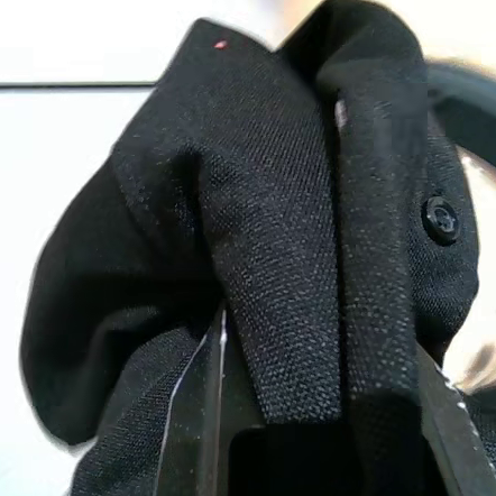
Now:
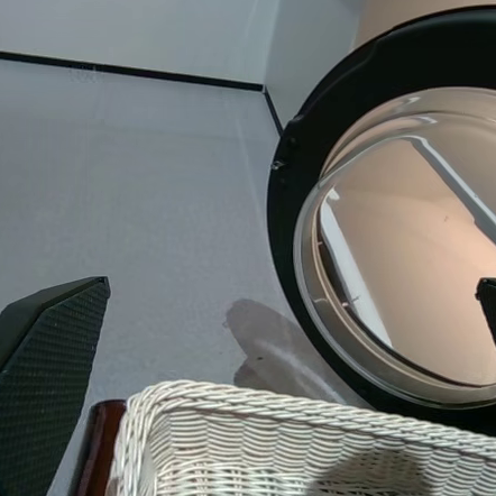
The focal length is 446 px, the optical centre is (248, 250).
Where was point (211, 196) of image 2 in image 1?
hidden
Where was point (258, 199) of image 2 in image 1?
hidden
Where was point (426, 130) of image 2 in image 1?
hidden
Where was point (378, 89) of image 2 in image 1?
hidden
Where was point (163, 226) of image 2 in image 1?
hidden
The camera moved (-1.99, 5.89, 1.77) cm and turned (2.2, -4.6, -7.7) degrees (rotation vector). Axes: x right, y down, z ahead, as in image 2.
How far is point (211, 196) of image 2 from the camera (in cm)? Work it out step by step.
Match in image 1: hidden, so can't triangulate
Depth ≈ 106.8 cm
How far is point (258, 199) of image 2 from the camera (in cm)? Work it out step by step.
Match in image 1: hidden, so can't triangulate
Depth ≈ 110.3 cm
